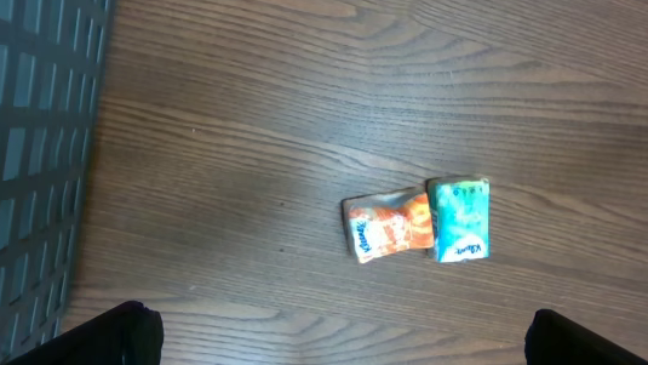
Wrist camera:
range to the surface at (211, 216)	35.4 cm
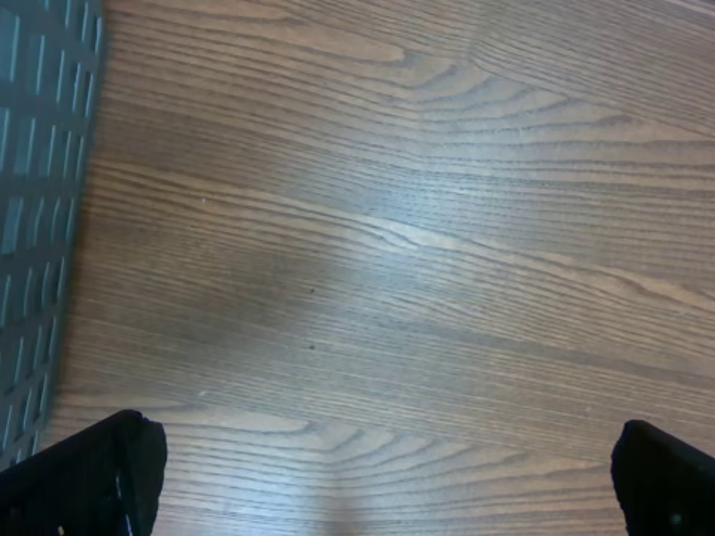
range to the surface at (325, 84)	34.3 cm
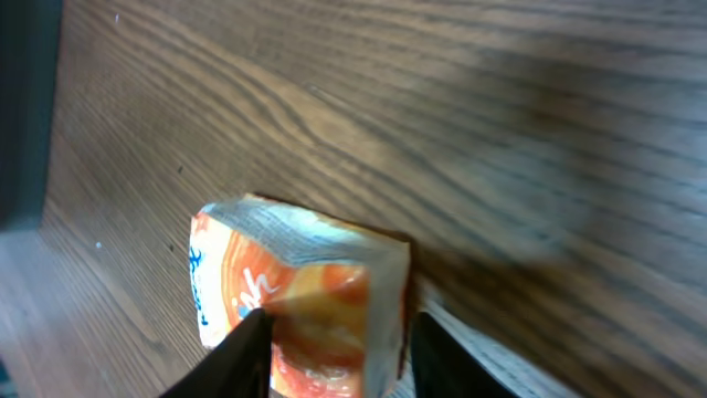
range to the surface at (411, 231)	10.9 cm
